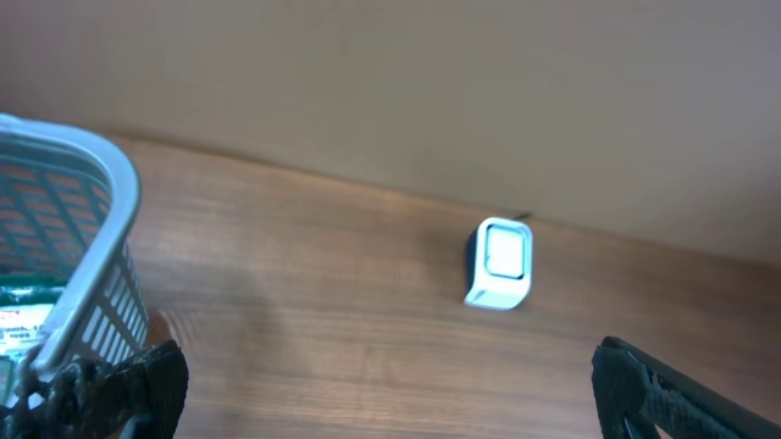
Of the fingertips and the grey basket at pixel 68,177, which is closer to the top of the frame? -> the grey basket at pixel 68,177
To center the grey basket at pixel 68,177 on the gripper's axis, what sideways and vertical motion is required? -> 0.265 m left; 0.038 m down
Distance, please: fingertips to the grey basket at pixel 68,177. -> 0.355 m
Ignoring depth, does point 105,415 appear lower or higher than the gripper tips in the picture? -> lower
